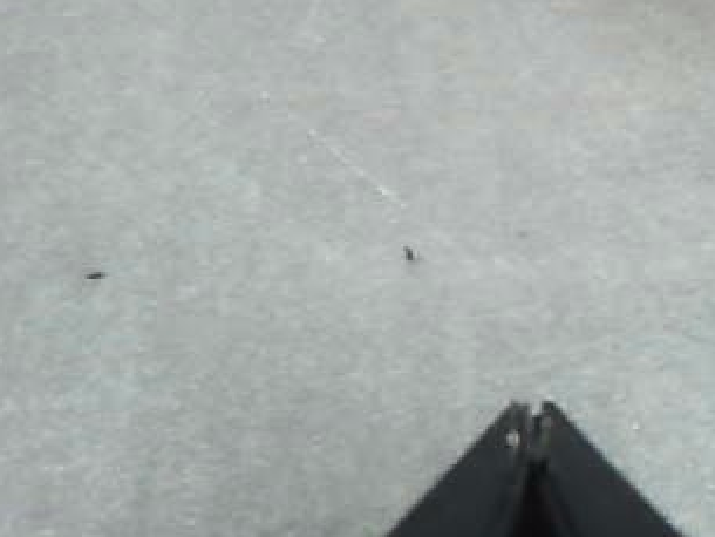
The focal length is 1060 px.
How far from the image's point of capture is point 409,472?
0.216 metres

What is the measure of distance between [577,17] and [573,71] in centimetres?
2.8

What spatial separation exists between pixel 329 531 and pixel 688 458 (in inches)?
2.86

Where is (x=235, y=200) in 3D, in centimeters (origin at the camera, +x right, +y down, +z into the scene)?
(-3.0, -1.7, 27.6)

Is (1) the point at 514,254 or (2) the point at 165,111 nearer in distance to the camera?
(1) the point at 514,254

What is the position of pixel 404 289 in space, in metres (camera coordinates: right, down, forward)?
(0.011, 0.005, 0.250)

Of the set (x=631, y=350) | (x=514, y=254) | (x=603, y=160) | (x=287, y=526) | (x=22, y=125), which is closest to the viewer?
(x=287, y=526)

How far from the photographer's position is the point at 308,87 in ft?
1.004

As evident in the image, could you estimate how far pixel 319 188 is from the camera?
10.88 inches

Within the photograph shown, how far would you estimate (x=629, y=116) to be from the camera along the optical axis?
11.36 inches

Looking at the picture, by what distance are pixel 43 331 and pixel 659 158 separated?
0.513ft

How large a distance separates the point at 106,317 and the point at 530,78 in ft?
0.440

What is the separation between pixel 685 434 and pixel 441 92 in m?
0.129

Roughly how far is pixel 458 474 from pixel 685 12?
25.4 cm

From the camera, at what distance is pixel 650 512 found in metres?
0.097

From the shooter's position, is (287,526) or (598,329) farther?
(598,329)

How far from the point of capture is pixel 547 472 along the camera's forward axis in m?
0.108

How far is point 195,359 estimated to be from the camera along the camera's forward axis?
0.241m

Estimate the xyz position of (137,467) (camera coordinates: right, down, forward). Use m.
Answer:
(-0.043, 0.039, 0.223)

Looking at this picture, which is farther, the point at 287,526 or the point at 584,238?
the point at 584,238

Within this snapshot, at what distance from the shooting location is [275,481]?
0.714 ft

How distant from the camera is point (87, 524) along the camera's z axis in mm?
216

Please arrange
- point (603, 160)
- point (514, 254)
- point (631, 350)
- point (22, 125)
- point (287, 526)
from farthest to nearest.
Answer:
point (22, 125)
point (603, 160)
point (514, 254)
point (631, 350)
point (287, 526)
